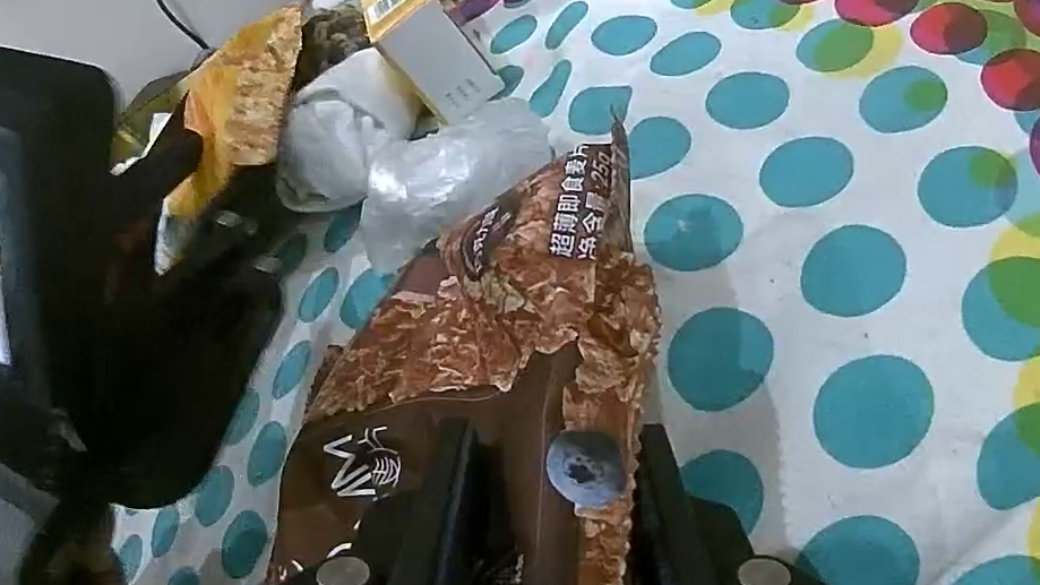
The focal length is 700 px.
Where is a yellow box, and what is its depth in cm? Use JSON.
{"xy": [412, 26], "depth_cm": 24.4}
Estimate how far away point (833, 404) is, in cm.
13.1
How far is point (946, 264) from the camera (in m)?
0.13
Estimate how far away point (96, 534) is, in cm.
12.6
